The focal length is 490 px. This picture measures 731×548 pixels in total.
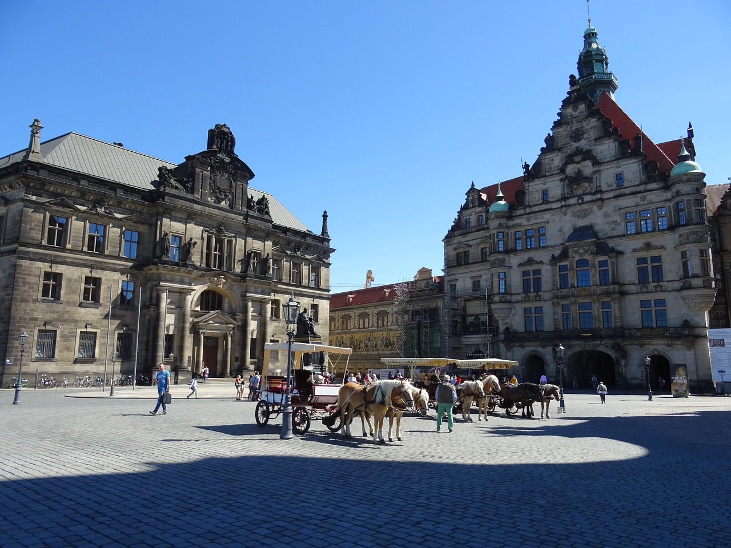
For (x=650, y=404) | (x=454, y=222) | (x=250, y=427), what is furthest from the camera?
(x=454, y=222)

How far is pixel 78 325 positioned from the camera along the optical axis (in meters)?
37.2

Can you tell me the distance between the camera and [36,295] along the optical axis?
35.3m

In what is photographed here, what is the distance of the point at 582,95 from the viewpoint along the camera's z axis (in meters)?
51.6

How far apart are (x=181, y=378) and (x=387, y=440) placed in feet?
102

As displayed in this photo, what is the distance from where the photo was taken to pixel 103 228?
39688 mm

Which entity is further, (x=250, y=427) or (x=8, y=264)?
(x=8, y=264)

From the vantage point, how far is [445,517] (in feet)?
22.8

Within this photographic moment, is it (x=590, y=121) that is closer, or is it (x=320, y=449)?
(x=320, y=449)

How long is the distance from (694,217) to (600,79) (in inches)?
1139

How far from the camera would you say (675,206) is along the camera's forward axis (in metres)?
44.6

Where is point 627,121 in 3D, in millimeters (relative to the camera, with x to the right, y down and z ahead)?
(28568, -16631, 53875)

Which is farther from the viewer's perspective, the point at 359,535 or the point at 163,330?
the point at 163,330

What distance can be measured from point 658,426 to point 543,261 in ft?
115

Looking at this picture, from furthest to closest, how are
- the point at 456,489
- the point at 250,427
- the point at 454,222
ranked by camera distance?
the point at 454,222
the point at 250,427
the point at 456,489

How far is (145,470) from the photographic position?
9414mm

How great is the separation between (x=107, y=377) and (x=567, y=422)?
33262 mm

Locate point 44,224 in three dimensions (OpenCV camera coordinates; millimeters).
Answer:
(-23286, -3629, 35938)

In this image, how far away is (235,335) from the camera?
155 ft

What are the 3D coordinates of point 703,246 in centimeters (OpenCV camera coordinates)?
(2925, -239, 4278)

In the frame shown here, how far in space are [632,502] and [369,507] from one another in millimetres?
4276

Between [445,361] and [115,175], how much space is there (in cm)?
3271

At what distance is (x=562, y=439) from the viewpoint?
15227mm
